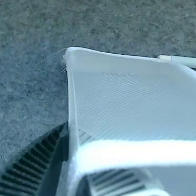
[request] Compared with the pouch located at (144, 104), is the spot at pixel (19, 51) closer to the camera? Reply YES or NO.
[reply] NO
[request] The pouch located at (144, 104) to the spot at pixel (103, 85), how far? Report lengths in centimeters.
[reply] 4.3 centimeters
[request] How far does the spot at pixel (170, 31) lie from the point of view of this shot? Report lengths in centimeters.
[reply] 32.0 centimeters
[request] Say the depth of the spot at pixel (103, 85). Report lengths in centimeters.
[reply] 23.4 centimeters
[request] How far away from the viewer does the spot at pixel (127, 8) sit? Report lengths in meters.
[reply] 0.324 meters
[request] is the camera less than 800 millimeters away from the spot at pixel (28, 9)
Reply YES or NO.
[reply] YES
